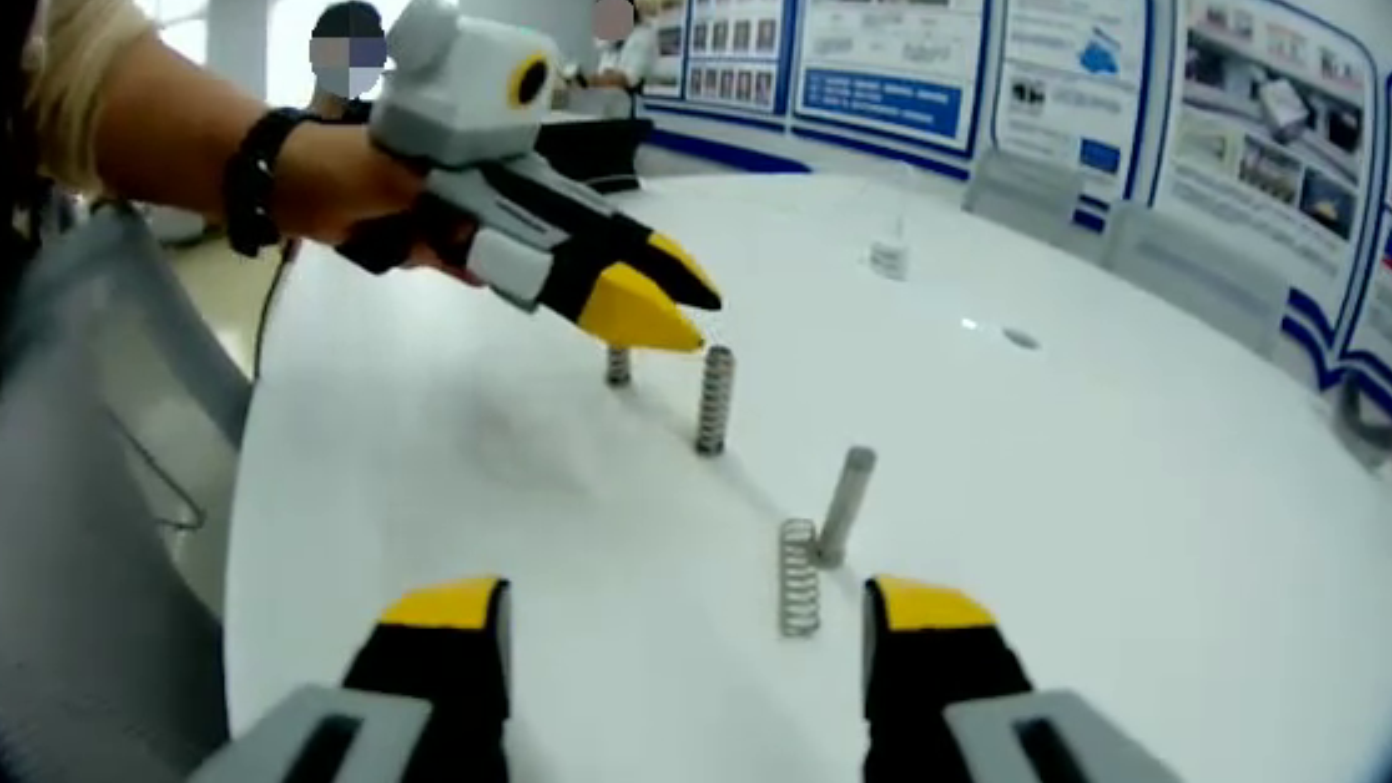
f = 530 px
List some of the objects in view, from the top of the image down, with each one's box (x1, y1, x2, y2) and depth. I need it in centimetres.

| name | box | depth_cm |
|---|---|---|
| grey chair | [963, 147, 1085, 249] | 158.6 |
| metal spring | [696, 344, 733, 456] | 23.8 |
| metal spring | [606, 344, 631, 387] | 30.7 |
| grey metal rod | [816, 446, 876, 569] | 17.8 |
| metal spring | [778, 519, 821, 638] | 18.8 |

